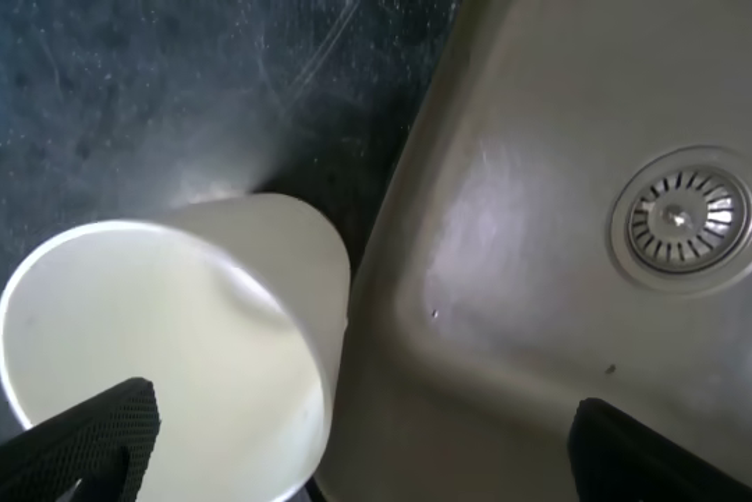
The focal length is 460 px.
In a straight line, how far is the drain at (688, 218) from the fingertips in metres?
0.349

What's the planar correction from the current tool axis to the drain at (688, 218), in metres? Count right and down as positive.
0.240, 0.063

